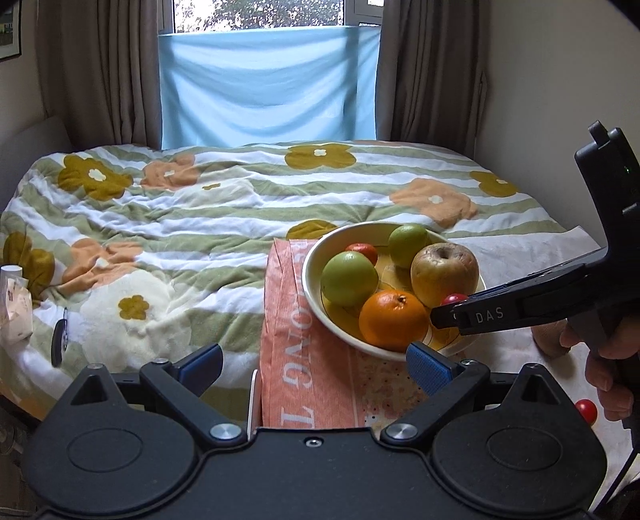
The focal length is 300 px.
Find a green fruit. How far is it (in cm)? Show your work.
Pixel: (347, 279)
Opposite edges: (328, 299), (368, 259)
Size in pixels = sqrt((368 - 328)^2 + (299 - 259)^2) = 57 px
True size: about 5.4 cm
Depth = focal length * true size / size in pixels = 300 * 5.4 / 57 = 28.4 cm
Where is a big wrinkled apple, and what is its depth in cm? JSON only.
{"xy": [443, 269], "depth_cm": 26.4}
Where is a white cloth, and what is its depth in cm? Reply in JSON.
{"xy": [505, 257], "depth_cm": 37.8}
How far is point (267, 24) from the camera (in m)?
1.06
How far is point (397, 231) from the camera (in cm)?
33.0
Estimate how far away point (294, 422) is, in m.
0.21
